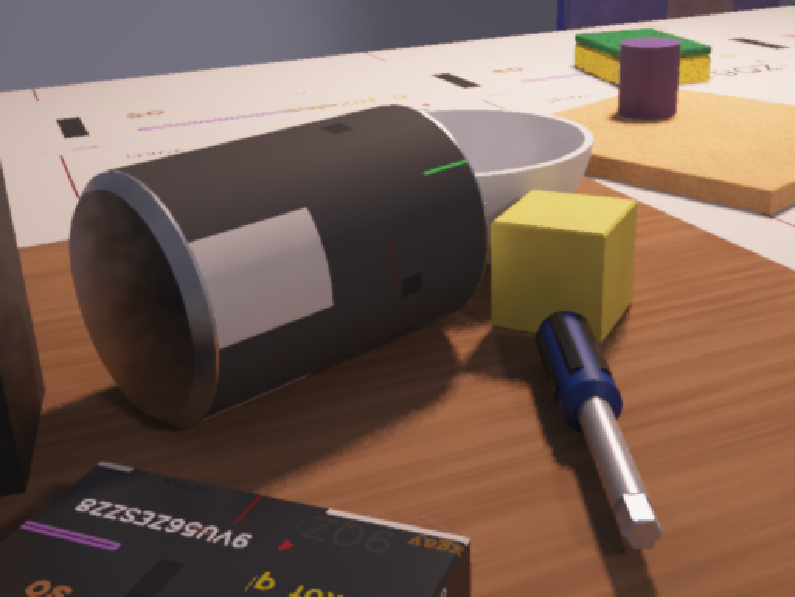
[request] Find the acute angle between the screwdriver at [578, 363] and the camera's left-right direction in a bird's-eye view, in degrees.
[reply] 89
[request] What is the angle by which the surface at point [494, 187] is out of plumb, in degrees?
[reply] 10
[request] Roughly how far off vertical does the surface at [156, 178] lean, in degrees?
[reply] 77
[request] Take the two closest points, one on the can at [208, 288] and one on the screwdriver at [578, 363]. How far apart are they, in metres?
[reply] 0.025
